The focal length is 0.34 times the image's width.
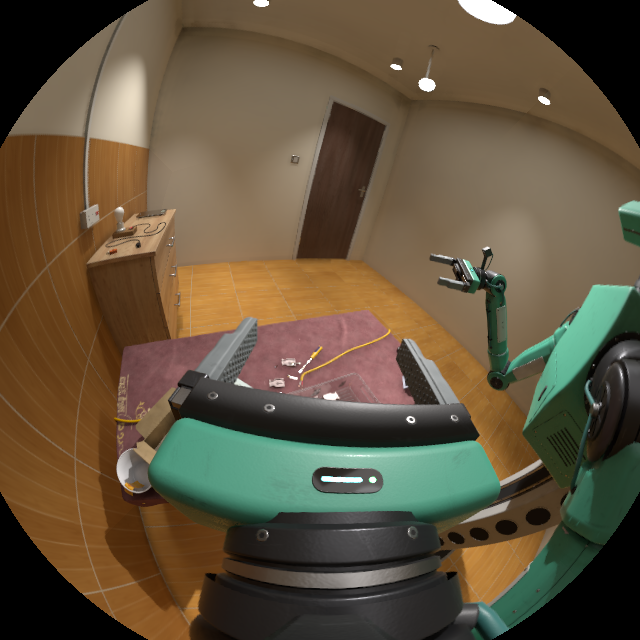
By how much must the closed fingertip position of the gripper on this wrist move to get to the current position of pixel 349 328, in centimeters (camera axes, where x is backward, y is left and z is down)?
(-74.6, -11.6, 2.0)

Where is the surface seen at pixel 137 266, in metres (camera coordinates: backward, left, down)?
(-0.674, 0.766, -0.224)

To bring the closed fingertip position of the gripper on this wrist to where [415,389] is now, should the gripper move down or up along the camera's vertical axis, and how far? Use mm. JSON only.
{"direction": "down", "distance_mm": 29}

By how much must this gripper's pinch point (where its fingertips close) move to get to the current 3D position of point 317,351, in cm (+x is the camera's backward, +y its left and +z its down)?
(-57.8, 1.6, 9.2)

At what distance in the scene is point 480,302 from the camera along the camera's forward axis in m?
1.755

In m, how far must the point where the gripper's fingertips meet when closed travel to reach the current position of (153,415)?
0.491

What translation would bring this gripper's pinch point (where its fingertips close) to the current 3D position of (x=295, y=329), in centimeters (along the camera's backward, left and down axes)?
(-66.4, 10.1, 2.1)

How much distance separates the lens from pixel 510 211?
1.277 meters

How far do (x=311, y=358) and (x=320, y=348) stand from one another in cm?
5.7

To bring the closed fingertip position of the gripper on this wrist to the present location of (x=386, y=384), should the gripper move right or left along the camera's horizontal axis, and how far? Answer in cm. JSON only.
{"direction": "right", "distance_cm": 22.1}

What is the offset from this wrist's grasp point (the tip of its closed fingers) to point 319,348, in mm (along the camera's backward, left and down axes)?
(-591, 9, 84)

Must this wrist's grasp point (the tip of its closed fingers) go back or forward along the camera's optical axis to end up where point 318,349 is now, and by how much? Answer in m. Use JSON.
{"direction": "forward", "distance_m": 0.586}

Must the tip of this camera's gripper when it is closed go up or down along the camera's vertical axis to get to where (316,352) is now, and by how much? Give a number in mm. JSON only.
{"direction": "down", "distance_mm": 95}

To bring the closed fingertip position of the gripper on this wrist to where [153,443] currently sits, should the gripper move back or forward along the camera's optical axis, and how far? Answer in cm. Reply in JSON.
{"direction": "forward", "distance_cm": 18.6}

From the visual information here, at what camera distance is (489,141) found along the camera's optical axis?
1.165 m

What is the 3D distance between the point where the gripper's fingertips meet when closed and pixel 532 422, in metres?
0.373

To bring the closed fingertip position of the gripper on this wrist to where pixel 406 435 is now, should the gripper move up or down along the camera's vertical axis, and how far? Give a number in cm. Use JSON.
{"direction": "down", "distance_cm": 2.3}

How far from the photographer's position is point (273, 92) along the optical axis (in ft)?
3.986
